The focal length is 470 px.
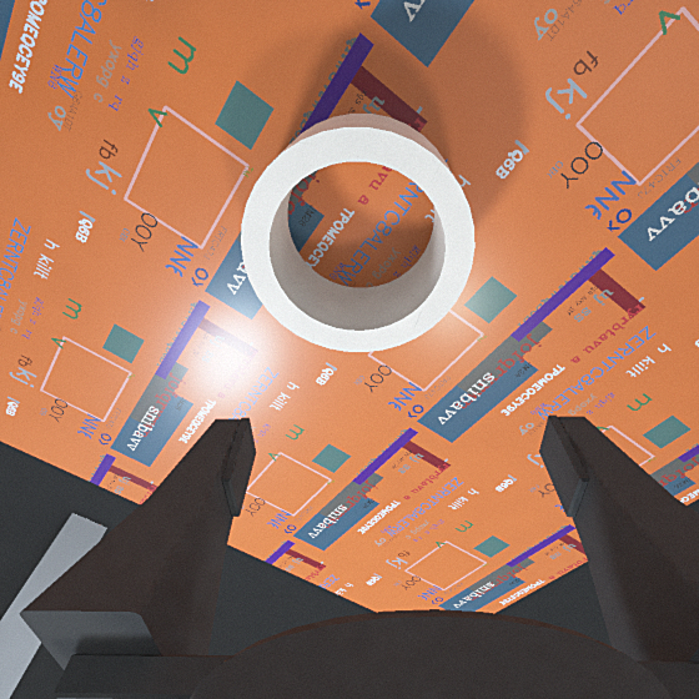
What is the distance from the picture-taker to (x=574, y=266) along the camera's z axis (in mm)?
248

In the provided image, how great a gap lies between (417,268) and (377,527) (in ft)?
0.739

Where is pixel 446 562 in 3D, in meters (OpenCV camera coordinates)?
(0.081, 0.179, 0.393)

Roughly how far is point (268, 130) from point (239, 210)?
0.043 m

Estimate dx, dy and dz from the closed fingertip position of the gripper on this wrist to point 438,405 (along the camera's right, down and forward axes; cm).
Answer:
(4.6, 1.4, 18.0)

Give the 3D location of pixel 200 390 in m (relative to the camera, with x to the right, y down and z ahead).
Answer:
(-0.098, 0.027, 0.308)

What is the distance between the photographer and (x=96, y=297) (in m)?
0.275

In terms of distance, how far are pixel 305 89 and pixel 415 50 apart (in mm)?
51

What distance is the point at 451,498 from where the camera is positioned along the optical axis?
1.150 feet

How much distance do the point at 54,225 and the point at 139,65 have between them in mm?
99

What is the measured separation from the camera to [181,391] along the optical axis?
0.309 metres

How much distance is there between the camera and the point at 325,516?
0.369m

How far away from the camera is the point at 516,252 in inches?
9.69

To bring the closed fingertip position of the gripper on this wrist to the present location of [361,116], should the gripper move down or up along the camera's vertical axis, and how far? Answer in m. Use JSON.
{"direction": "up", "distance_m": 0.124}

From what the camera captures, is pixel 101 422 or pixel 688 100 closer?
pixel 688 100

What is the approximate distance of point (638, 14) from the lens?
19.0 centimetres

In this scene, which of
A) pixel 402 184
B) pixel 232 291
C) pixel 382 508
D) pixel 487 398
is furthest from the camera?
pixel 382 508

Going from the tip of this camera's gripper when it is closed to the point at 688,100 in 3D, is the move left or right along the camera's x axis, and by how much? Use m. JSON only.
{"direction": "right", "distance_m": 0.137}

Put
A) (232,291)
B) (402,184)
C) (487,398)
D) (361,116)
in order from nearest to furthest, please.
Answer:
(361,116), (402,184), (232,291), (487,398)

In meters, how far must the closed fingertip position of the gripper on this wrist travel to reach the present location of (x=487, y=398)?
0.191

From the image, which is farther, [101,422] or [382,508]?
[382,508]

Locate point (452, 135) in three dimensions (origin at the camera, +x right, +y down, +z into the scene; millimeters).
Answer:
(48, -100, 218)

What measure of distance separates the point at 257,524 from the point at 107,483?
0.396 feet

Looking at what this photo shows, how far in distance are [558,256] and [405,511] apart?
8.63 inches

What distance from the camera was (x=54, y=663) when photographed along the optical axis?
210.9 centimetres

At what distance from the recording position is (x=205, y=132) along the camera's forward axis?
0.223 meters
